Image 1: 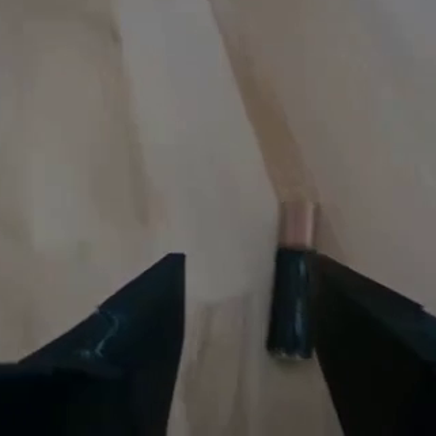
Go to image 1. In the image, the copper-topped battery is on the right.
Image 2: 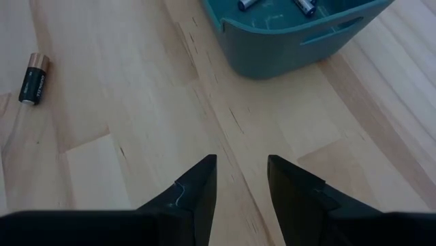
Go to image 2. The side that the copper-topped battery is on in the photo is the left.
